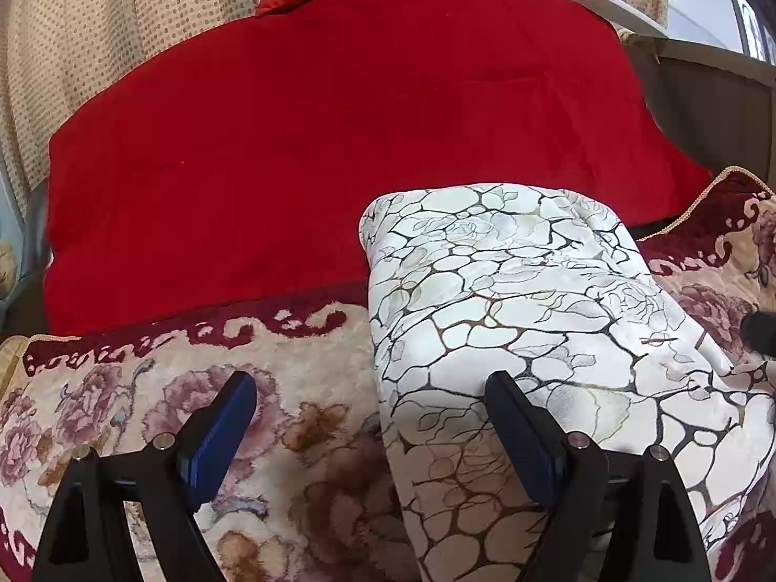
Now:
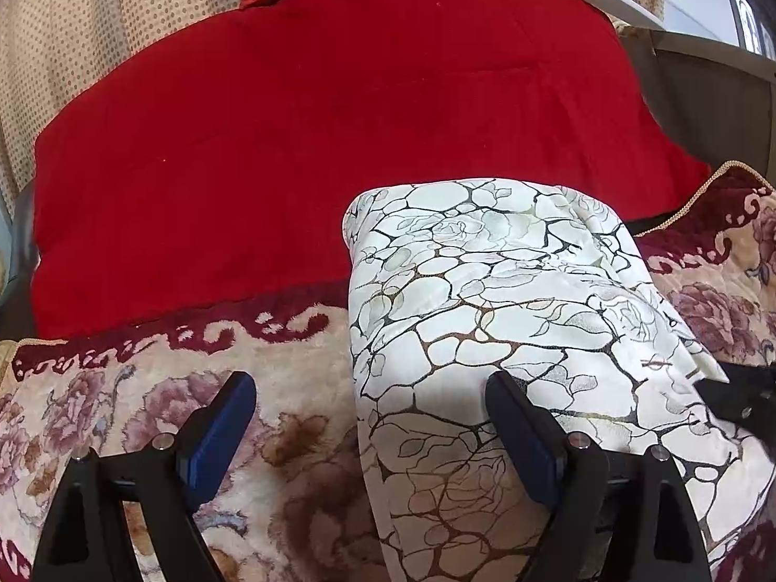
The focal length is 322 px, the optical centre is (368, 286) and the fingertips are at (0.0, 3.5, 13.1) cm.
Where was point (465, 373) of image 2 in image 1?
[476, 354]
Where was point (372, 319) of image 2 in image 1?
[391, 311]
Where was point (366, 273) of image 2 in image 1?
[385, 270]
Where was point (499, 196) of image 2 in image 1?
[507, 199]
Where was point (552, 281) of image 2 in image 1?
[554, 277]
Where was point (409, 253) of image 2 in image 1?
[425, 251]
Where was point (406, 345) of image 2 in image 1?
[423, 332]
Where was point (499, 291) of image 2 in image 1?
[506, 285]
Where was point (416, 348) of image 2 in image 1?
[432, 334]
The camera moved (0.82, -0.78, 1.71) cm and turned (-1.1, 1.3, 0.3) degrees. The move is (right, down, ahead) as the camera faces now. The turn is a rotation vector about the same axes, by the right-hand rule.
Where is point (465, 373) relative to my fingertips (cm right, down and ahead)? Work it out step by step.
In image 1: (476, 354)
Lens distortion: too large to triangulate
Estimated depth ≈ 12.0 cm
Right of the camera ≈ 3.8 cm
Down from the camera ≈ 3.4 cm
From the fingertips = (right, down, depth) - fingertips = (3.8, 3.4, 12.0) - (0.0, 3.5, 13.1) = (3.8, -0.1, -1.1) cm
Is that point where the fingertips would close? maybe
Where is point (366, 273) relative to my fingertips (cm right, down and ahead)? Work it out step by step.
In image 1: (385, 270)
Lens distortion: small
Without the rotation = (385, 270) rotated by (1.1, -1.3, -0.3) degrees = (378, 264)
Parallax in x = 378 - 366 = 12 px
Pixels from centre = 378 - 368 = 10 px
Depth = (focal length · move right - pixels from centre · move ahead) / parallax = (322 · 0.82 - 10 · 1.71) / 12 = (264.04 - 17.1) / 12 = 246.94 / 12 = 20.6 cm
Right of the camera = (x - centre x) · depth / focal length = (366 - 368) · 20.6 / 322 = -0.1 cm
Down from the camera = (y - centre y) · depth / focal length = (273 - 286) · 20.6 / 322 = -0.8 cm
From the fingertips = (right, down, depth) - fingertips = (-0.1, -0.8, 20.6) - (0.0, 3.5, 13.1) = (-0.1, -4.3, 7.5) cm
Is that point where the fingertips would close? no
